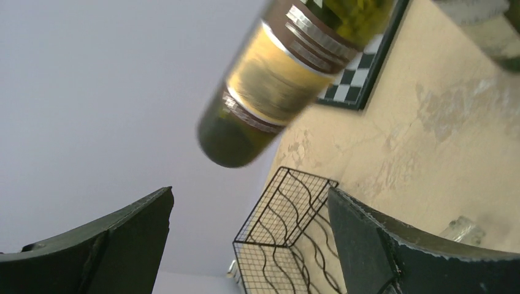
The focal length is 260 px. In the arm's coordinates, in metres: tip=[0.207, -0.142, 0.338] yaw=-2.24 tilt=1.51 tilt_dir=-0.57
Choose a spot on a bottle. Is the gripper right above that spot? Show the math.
Bottle: pixel (311, 33)
Where the gripper would land: (500, 261)
Gap right in the image ≈ 0.058 m (measured in the arm's xy plane; from this camera angle, the point appears left of the landing spot)
Gap up in the image ≈ 0.082 m
Image right, in the arm's axes = (cos(yaw), sin(yaw)) = (cos(-2.24), sin(-2.24)) = (-0.620, -0.784)
Image up, in the arm's axes = (-sin(yaw), cos(yaw)) = (0.784, -0.620)
Move = gap right * image right + gap up * image up = 0.058 * (-0.620, -0.784) + 0.082 * (0.784, -0.620) = (0.028, -0.096) m
New position = tip + move = (0.207, -0.142) + (0.028, -0.096) = (0.235, -0.238) m
Length of the move = sqrt(0.028^2 + (-0.096)^2) = 0.100 m
Lined up (within 0.02 m)? 0.100 >= 0.02, so no
